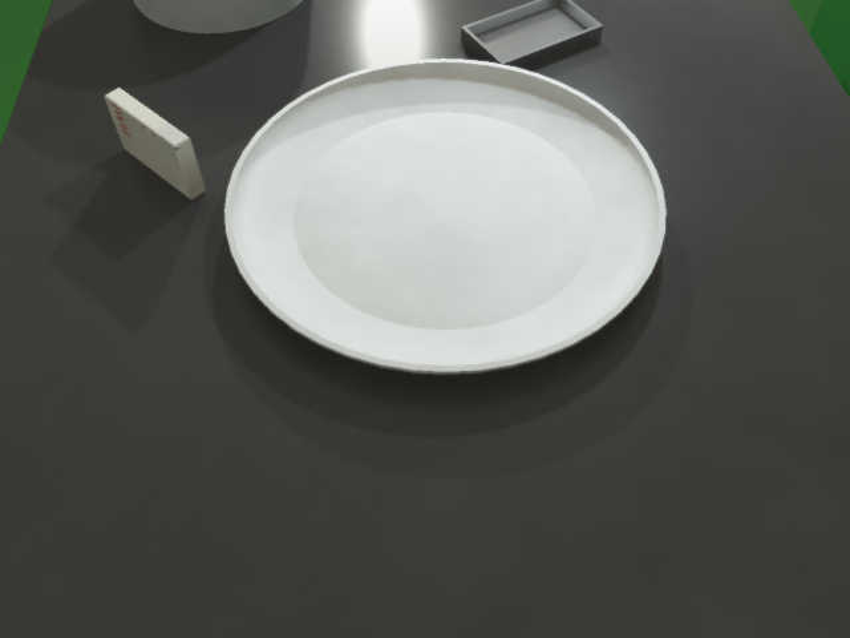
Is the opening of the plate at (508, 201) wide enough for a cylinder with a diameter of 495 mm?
no
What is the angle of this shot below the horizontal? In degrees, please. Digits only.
53
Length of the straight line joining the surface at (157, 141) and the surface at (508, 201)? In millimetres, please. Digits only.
198
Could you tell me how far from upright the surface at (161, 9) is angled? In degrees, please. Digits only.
12
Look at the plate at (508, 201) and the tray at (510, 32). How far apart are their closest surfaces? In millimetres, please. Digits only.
10
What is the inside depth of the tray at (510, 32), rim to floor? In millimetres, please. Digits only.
8
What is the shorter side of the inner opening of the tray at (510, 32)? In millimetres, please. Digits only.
44
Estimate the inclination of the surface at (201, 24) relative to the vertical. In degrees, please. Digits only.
12
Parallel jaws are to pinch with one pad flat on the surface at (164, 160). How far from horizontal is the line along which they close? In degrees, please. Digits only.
0
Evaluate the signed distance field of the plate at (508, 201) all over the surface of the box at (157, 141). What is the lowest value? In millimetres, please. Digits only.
19
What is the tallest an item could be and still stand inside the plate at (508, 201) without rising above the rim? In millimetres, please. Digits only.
15
